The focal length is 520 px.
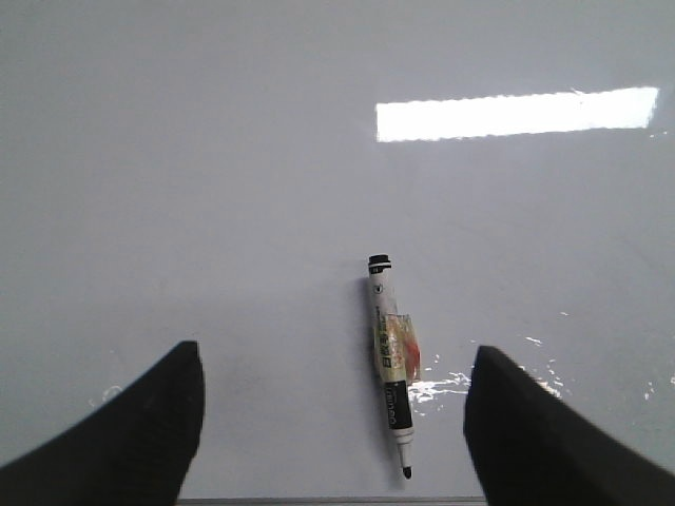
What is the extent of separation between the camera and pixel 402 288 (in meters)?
0.364

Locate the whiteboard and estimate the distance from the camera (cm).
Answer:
(211,158), 38.9 cm

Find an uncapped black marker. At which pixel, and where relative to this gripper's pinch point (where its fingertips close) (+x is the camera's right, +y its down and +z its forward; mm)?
(393, 357), offset (36, 47, 213)

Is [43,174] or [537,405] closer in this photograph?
[537,405]

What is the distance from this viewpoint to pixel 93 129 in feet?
1.301

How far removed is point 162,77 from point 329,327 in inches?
9.09

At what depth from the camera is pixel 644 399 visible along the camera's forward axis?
34.7 centimetres

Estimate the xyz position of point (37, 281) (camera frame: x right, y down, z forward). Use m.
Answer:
(-0.212, 0.035, 0.371)

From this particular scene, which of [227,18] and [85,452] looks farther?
[227,18]

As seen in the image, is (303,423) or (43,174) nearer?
(303,423)

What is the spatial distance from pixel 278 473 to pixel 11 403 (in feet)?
0.612

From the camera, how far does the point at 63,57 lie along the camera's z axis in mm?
411

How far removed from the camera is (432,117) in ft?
1.288

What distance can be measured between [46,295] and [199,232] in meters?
0.114

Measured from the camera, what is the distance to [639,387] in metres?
0.349

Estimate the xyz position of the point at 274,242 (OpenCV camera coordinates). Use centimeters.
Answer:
(-4.6, 0.8, 37.3)

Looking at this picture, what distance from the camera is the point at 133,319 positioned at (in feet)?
1.191

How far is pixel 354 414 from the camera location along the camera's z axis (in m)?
0.347

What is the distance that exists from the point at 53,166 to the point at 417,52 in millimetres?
288
